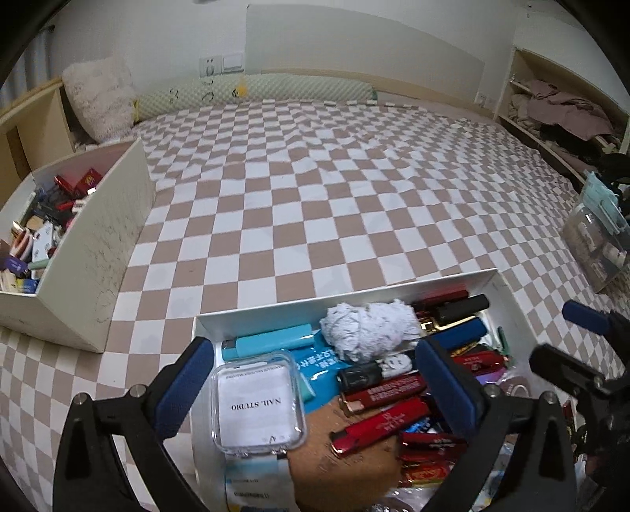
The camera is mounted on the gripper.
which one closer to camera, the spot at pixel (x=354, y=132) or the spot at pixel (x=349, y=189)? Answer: The spot at pixel (x=349, y=189)
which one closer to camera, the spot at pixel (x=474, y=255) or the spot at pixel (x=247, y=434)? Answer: The spot at pixel (x=247, y=434)
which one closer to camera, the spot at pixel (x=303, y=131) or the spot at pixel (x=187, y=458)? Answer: The spot at pixel (x=187, y=458)
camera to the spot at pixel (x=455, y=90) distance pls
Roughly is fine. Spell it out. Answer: Eight hundred nineteen millimetres
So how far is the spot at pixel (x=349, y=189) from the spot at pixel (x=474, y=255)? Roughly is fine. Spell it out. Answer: Two hundred fifteen millimetres
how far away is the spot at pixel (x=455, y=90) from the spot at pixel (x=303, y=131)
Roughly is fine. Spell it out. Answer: One thousand twenty-one millimetres
